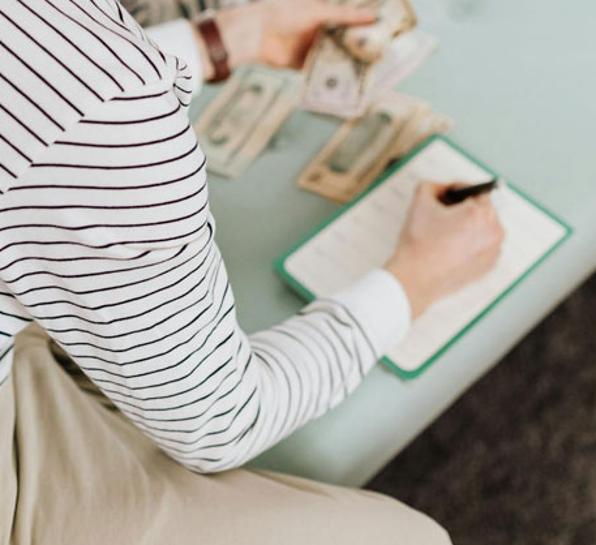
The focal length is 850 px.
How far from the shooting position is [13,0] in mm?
585

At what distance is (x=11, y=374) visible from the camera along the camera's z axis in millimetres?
908

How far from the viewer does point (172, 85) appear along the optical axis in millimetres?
676

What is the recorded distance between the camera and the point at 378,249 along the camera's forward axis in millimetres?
1151

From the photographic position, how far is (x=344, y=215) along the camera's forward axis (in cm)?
118

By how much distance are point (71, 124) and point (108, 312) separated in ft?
0.52

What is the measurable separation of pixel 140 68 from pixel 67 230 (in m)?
0.13

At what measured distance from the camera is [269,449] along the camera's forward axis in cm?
103

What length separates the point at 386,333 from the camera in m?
0.98

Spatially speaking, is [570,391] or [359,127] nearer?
[359,127]

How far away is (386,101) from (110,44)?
0.76m

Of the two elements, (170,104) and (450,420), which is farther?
(450,420)

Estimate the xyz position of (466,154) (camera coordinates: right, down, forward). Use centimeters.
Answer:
(24, -17, 121)

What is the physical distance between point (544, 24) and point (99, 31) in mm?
946

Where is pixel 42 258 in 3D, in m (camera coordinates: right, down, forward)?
(-0.19, -0.01, 0.65)

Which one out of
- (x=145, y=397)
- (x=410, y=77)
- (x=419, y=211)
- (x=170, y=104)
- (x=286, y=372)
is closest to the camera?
(x=170, y=104)

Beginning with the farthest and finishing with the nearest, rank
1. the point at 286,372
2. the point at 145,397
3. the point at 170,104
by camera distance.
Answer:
the point at 286,372
the point at 145,397
the point at 170,104

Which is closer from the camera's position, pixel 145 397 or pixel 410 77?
pixel 145 397

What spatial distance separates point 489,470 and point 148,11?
96cm

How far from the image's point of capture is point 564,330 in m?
1.60

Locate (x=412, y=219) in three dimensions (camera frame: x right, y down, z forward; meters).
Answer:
(0.15, -0.07, 1.10)

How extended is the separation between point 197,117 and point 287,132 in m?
0.15

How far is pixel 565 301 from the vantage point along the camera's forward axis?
163 centimetres
